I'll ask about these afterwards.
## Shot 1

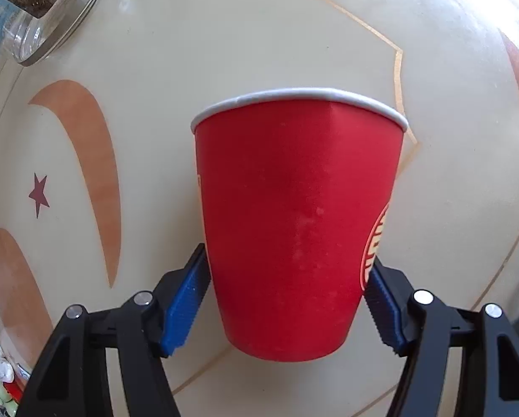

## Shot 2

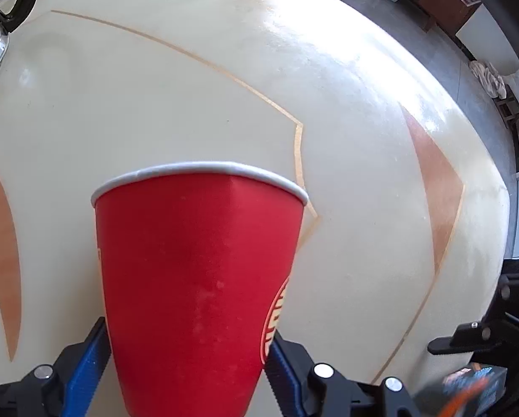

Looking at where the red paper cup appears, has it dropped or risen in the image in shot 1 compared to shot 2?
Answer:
Risen
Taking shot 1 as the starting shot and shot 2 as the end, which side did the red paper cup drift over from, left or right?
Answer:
Right
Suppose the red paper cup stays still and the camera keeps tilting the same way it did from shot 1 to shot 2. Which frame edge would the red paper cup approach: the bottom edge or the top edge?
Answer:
The bottom edge
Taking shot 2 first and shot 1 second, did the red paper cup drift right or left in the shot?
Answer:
Right
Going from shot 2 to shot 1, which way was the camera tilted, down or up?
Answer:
Down
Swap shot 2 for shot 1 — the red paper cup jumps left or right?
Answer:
Right
